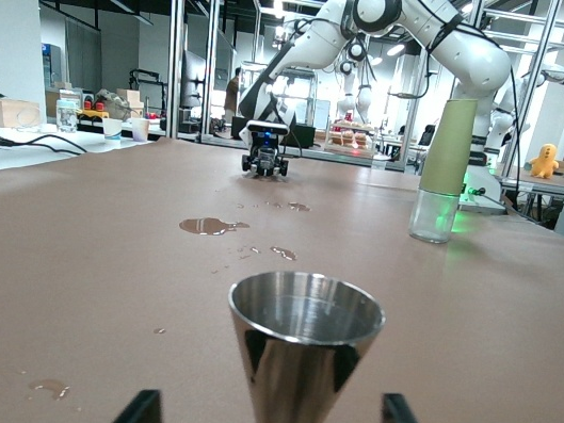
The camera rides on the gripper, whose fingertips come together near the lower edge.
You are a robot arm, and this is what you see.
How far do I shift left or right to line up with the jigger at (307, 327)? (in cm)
1.4 cm right.
